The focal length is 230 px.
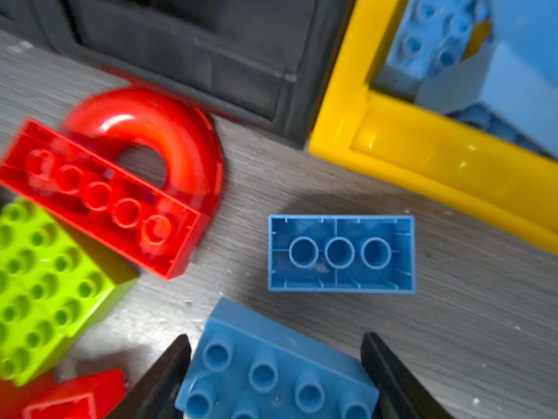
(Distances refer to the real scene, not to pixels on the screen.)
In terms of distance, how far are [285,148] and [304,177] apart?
1.8 cm

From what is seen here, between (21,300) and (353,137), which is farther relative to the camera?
(21,300)

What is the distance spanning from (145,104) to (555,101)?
16.9 centimetres

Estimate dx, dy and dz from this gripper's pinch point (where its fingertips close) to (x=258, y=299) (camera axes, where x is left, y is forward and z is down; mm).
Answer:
(10, 30, -7)

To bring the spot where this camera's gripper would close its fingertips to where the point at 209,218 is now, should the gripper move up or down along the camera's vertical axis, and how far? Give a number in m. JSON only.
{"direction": "up", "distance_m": 0.047}

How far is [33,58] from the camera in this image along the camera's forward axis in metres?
0.136

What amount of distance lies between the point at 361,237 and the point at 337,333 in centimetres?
5.2

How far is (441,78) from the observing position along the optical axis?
0.095 m

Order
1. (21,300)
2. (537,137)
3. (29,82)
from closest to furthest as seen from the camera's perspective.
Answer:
(537,137), (21,300), (29,82)

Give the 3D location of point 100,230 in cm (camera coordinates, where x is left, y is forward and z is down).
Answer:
(8.2, 10.8, 0.9)

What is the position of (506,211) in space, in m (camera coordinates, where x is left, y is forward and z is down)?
(-0.088, 0.091, 0.001)

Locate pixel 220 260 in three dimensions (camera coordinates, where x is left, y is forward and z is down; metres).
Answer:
(0.032, 0.126, 0.026)

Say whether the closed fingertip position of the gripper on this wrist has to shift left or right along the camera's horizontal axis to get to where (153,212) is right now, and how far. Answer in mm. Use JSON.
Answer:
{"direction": "left", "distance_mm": 58}

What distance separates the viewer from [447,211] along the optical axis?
12.5cm

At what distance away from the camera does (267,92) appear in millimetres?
90

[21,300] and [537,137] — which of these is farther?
[21,300]

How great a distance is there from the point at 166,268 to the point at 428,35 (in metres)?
0.152

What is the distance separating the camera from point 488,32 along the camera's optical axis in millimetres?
98

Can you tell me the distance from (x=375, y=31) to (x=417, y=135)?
0.037 m

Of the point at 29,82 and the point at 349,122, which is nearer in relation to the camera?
the point at 349,122

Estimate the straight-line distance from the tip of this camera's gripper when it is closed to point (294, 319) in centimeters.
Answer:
3.1

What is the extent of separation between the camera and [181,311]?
0.412 feet

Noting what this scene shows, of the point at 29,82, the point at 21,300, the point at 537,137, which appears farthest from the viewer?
the point at 29,82

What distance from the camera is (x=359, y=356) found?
122 millimetres

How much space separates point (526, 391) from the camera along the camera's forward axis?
118 millimetres

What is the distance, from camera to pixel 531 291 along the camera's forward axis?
0.397 ft

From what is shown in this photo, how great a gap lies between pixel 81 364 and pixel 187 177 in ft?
0.368
